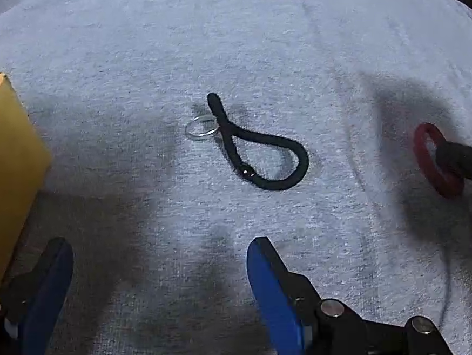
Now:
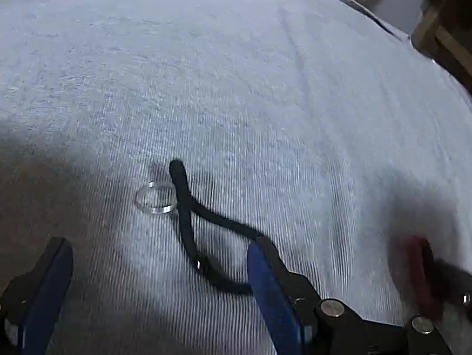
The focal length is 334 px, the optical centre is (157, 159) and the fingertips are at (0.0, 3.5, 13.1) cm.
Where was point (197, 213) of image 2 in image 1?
[237, 135]
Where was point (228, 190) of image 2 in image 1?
[259, 115]
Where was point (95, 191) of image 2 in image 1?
[153, 134]
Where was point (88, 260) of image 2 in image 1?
[154, 186]
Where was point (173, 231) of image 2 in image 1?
[220, 150]
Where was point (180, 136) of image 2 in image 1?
[212, 80]
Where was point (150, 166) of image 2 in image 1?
[193, 107]
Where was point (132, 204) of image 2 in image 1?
[183, 136]
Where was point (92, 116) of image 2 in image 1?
[139, 79]
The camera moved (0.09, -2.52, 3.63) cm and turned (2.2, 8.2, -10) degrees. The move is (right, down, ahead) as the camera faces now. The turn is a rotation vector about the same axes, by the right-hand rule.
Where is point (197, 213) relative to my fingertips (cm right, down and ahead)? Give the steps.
In image 1: (237, 135)
Lens distortion: small
Corrected for the turn = (237, 135) rotated by (-2.2, -8.2, 10) degrees = (190, 158)
Parallax in y = 158 − 213 = -55 px
Pixels from centre = 158 − 159 = -1 px
Depth = (focal length × move down − pixels from centre × move ahead) ÷ parallax = (334 × (-2.52) − (-1) × 3.63) ÷ (-55) = (-841.68 − (-3.63)) ÷ (-55) = -838.05 ÷ (-55) = 15.2 cm
Right of the camera = (x − centre x) × depth ÷ focal length = (197 − 157) × 15.2 ÷ 334 = 1.8 cm
Down from the camera = (y − centre y) × depth ÷ focal length = (213 − 159) × 15.2 ÷ 334 = 2.5 cm
From the fingertips = (right, down, depth) − fingertips = (1.8, 2.5, 15.2) − (0.0, 3.5, 13.1) = (1.8, -1.0, 2.1) cm
Between the fingers? no
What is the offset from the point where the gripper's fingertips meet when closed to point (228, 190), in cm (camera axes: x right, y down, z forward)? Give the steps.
In image 1: (259, 115)
Lens distortion: small
Corrected for the turn = (259, 115) rotated by (-2.2, -8.2, 10) degrees = (213, 143)
Parallax in y = 143 − 190 = -47 px
Pixels from centre = 143 − 159 = -16 px
Depth = (focal length × move down − pixels from centre × move ahead) ÷ parallax = (334 × (-2.52) − (-16) × 3.63) ÷ (-47) = (-841.68 − (-58.08)) ÷ (-47) = -783.6 ÷ (-47) = 16.7 cm
Right of the camera = (x − centre x) × depth ÷ focal length = (228 − 157) × 16.7 ÷ 334 = 3.6 cm
Down from the camera = (y − centre y) × depth ÷ focal length = (190 − 159) × 16.7 ÷ 334 = 1.5 cm
From the fingertips = (right, down, depth) − fingertips = (3.6, 1.5, 16.7) − (0.0, 3.5, 13.1) = (3.6, -2.0, 3.6) cm
Between the fingers? no
